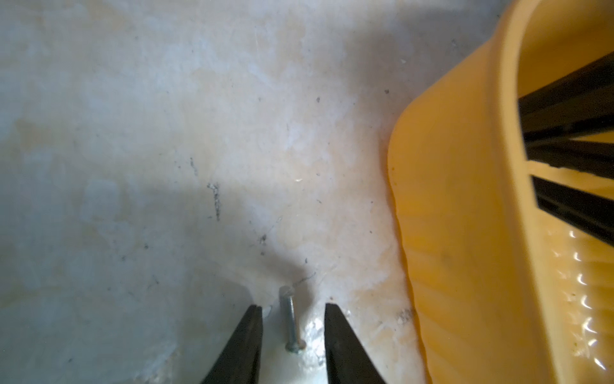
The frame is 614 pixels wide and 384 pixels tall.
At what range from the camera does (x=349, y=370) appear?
60mm

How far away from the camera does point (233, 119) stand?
10.5 cm

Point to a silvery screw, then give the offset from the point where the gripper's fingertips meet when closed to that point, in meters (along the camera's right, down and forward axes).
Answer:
(291, 321), offset (-0.004, 0.006, 0.005)

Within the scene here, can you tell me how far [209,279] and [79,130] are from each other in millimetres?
80

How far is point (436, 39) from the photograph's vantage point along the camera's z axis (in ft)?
0.466

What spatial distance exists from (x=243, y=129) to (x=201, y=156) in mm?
23

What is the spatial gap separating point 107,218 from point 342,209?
10.5 centimetres

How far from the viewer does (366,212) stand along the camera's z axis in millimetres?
117

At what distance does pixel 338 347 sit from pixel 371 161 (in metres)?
0.086

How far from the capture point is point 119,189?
0.091 m

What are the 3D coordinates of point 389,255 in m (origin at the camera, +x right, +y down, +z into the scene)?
(0.048, 0.033, 0.117)

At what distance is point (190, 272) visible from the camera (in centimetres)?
9.4

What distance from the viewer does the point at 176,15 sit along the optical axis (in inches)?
4.07

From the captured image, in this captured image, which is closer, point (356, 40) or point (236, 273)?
point (236, 273)

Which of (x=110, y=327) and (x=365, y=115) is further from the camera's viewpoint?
(x=365, y=115)

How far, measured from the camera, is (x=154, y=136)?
0.315 feet

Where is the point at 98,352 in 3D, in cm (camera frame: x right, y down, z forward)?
(-7.8, 5.9, 8.3)
